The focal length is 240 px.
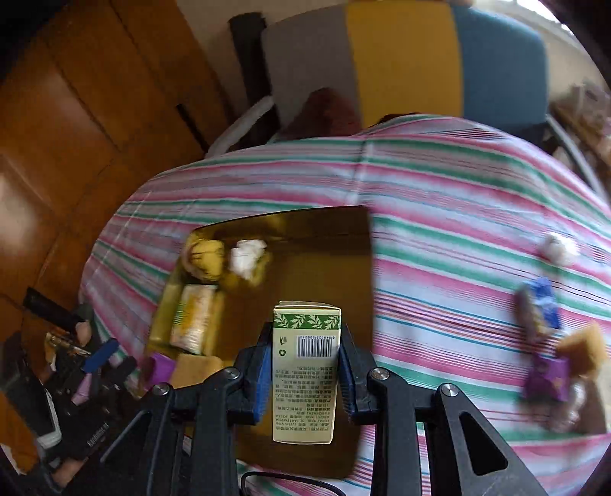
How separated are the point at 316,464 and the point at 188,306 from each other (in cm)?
25.4

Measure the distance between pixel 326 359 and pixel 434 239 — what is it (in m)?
0.245

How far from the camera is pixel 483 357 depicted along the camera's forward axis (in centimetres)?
18.4

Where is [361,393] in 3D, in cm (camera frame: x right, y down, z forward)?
(1.9, 4.3, 7.0)

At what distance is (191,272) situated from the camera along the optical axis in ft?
1.036

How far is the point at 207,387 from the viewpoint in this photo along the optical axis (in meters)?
0.066

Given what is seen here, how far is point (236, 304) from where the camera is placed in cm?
30.6

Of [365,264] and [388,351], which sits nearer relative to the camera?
[388,351]

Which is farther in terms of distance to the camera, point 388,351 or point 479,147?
point 479,147

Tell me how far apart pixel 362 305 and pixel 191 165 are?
63.8cm

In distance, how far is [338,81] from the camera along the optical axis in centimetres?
66.9

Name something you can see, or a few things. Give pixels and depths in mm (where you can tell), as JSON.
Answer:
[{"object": "white wad", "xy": [560, 248]}, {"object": "shallow gold-lined rectangular tray", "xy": [328, 244], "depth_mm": 309}, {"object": "barcode", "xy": [315, 347], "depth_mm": 101}, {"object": "blue packet", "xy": [542, 309]}]

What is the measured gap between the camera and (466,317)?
212 millimetres

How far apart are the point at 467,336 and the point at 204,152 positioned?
1.403 m

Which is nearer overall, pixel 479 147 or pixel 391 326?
pixel 391 326

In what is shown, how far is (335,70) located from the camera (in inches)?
24.97

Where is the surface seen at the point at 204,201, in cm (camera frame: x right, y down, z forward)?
(-21.9, -14.4, 47.0)

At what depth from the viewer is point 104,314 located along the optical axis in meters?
0.405
